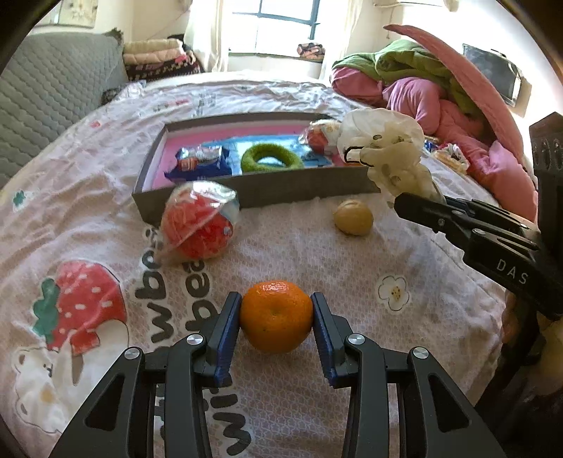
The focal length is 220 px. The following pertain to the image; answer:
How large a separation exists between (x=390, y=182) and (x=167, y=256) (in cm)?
15.5

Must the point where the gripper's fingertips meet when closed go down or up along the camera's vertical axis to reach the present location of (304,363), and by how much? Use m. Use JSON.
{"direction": "down", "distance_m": 0.035}

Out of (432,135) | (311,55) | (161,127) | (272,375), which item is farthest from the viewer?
(311,55)

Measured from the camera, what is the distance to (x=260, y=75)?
1128 mm

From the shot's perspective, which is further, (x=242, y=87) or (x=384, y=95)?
(x=384, y=95)

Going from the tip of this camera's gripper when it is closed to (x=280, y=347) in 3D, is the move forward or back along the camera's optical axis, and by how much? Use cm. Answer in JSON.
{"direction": "back", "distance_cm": 3.3}

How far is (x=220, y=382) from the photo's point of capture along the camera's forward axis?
0.067 metres

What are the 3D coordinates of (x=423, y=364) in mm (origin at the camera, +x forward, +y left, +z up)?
(57, -53, -45)

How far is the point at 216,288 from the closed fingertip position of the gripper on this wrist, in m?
0.041

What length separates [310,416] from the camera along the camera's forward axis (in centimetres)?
8.7

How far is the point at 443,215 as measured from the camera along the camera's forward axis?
0.352ft

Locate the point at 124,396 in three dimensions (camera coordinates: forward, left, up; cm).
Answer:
(4.2, 4.8, -4.9)

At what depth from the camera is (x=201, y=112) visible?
0.412 m

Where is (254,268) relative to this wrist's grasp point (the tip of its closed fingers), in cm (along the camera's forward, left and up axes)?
(1.8, 1.6, 1.6)

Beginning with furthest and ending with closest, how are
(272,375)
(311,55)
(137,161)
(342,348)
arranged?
1. (311,55)
2. (137,161)
3. (272,375)
4. (342,348)

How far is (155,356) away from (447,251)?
0.257 metres

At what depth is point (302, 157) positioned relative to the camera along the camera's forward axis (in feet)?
0.901

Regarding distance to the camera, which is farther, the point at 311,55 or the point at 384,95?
the point at 311,55

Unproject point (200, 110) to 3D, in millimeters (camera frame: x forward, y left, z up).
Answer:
(420, 184, 308)

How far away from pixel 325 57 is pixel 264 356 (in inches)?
129.08

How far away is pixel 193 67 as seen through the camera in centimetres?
128.3

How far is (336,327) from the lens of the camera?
86 millimetres

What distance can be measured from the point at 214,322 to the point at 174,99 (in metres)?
0.669

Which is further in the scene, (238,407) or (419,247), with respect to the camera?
(419,247)

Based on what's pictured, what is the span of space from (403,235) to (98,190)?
0.347m

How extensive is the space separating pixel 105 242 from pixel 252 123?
0.308 metres

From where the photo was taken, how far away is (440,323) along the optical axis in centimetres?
12.6
